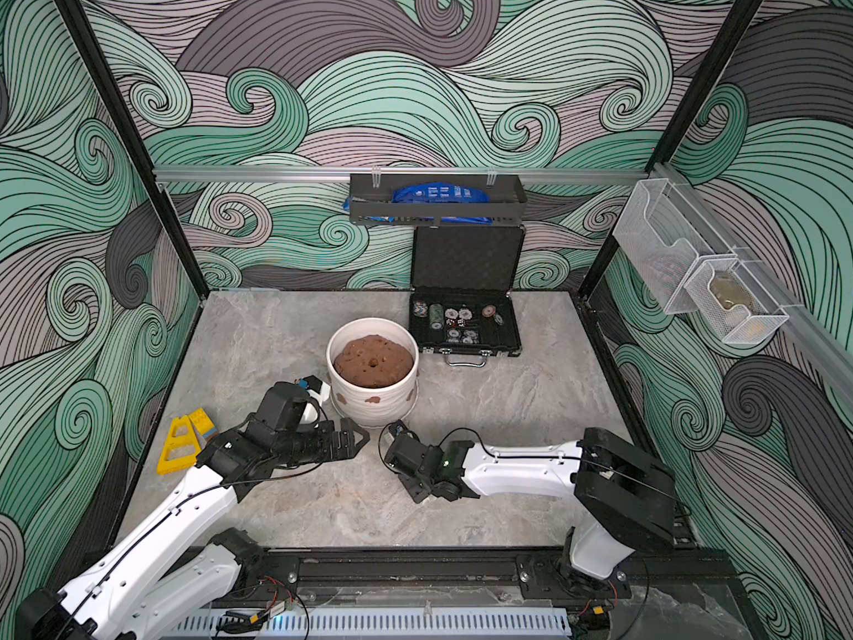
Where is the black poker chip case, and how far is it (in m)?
(461, 305), 1.185 m
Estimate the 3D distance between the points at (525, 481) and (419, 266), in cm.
74.0
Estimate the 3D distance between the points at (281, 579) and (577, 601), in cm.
53.6
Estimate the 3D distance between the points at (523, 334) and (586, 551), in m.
0.631
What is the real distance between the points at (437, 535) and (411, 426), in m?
0.235
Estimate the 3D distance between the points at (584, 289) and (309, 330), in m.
0.848
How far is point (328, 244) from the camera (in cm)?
115.6
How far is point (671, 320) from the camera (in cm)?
92.5
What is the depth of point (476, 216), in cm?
90.5
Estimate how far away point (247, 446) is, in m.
0.542
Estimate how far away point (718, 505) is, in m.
0.800
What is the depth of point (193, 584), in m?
0.556
